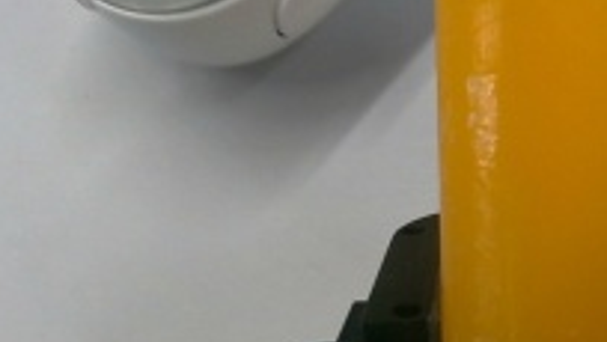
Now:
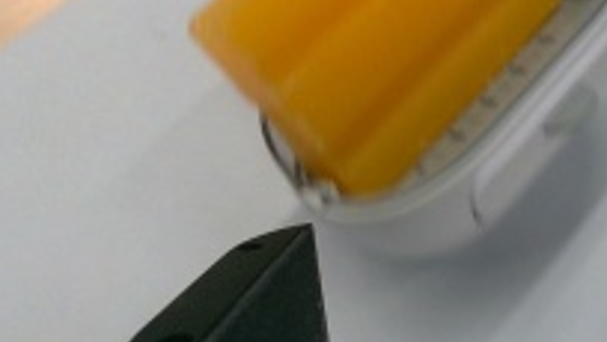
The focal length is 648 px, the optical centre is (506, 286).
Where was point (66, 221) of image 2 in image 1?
out of view
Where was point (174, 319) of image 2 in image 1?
on the gripper
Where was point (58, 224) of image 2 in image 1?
out of view
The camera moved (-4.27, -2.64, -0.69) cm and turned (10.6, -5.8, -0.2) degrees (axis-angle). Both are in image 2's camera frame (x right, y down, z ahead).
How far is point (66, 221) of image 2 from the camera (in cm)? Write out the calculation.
Match in image 1: out of view, so can't triangulate
Depth ≈ 24.9 cm
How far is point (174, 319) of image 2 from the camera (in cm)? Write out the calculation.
Match in image 1: it moves with the camera, so can't triangulate
Depth ≈ 7.9 cm
